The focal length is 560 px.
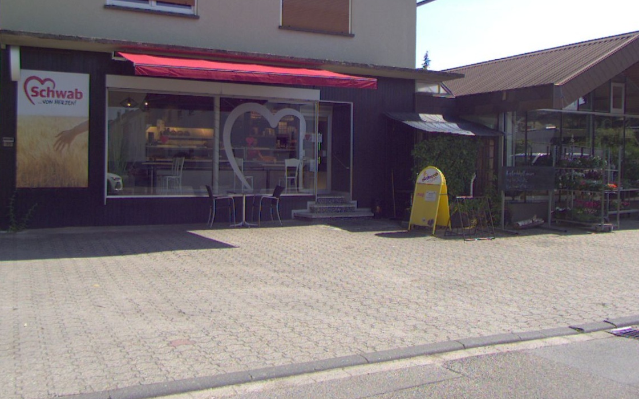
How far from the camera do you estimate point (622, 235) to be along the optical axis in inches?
485

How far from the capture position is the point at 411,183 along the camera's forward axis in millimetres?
12452

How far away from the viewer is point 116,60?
37.3 feet

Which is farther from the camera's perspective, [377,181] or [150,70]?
[377,181]

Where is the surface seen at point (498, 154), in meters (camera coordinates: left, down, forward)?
(-4.44, -1.11, 14.42)

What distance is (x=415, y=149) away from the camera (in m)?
13.3

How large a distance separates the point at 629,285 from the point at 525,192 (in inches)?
292

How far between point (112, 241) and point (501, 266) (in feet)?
21.1

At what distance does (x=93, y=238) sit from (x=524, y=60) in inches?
495

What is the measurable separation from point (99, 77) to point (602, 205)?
42.3 feet

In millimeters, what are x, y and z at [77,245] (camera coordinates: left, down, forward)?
(4113, 767, 9313)

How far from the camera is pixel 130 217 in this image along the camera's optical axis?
38.6 ft

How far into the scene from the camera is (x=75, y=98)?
36.3 feet

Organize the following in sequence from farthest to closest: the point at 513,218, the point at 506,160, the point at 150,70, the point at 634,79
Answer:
the point at 634,79, the point at 506,160, the point at 513,218, the point at 150,70

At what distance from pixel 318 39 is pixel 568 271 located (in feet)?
25.8

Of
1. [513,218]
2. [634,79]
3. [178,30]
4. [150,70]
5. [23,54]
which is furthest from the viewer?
[634,79]

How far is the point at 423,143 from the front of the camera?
13.4 meters

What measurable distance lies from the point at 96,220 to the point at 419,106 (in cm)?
865

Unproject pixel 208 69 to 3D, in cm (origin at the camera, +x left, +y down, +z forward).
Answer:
(190, -214, 936)

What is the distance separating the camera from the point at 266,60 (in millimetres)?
12475

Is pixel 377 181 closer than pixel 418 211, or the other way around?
pixel 418 211

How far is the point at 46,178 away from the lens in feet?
35.9

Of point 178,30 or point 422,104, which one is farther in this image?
point 422,104
